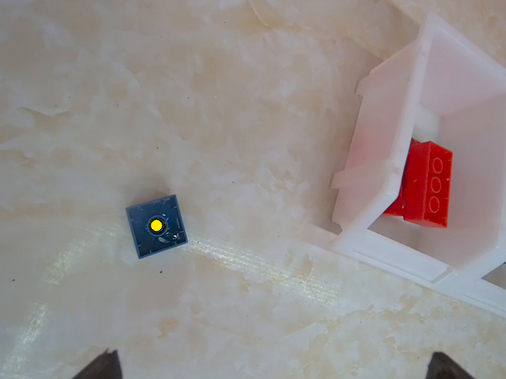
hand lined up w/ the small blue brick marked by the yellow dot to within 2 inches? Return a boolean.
False

